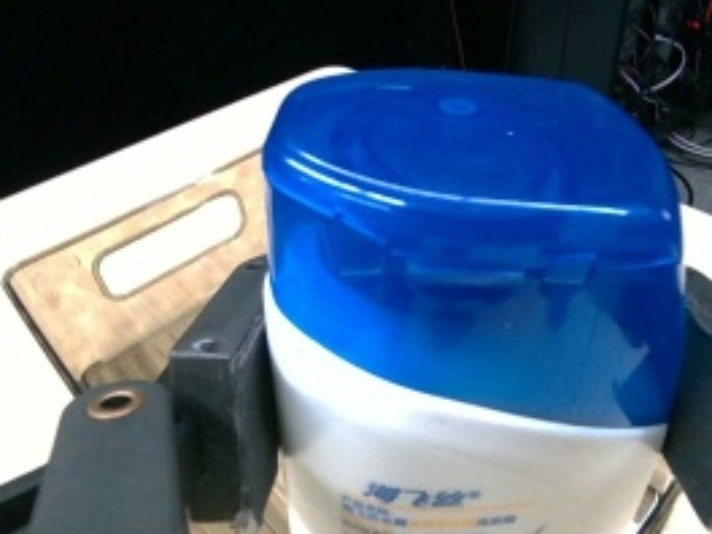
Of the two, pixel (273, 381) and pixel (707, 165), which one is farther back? pixel (707, 165)
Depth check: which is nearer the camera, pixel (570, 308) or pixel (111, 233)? pixel (570, 308)
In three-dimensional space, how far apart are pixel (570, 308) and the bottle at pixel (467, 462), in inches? 0.9
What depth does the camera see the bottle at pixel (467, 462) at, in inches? 2.7
